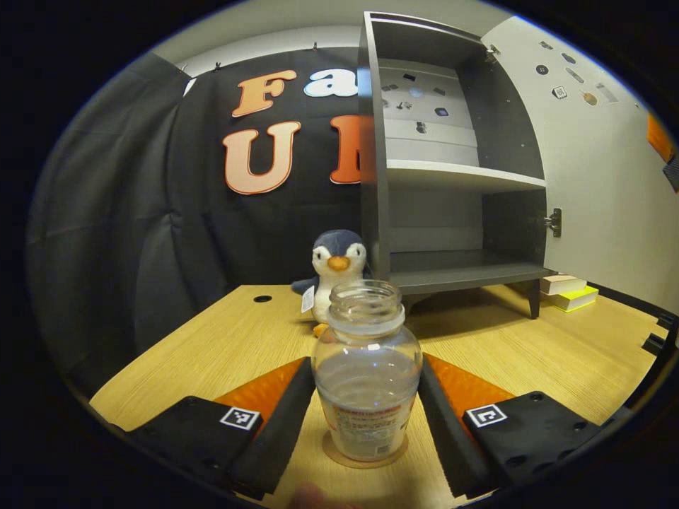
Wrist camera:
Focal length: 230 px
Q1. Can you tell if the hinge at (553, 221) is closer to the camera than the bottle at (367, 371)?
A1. No.

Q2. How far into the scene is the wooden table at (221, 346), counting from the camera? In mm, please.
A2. 377 mm.

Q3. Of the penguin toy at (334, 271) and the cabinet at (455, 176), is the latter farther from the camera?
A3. No.

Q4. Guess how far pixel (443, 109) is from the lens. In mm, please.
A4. 529 mm.

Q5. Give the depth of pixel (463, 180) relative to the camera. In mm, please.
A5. 357 mm.

